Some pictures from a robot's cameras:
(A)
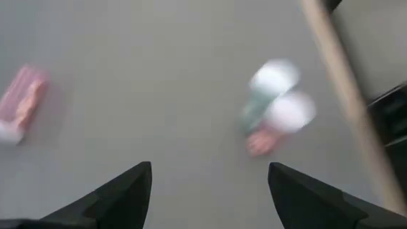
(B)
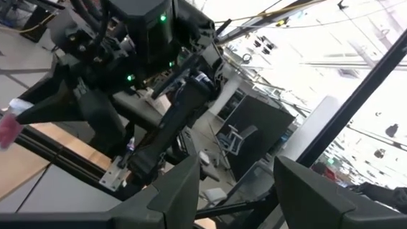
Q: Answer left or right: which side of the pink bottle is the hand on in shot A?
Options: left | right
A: right
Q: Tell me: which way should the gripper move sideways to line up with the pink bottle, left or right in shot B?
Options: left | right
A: left
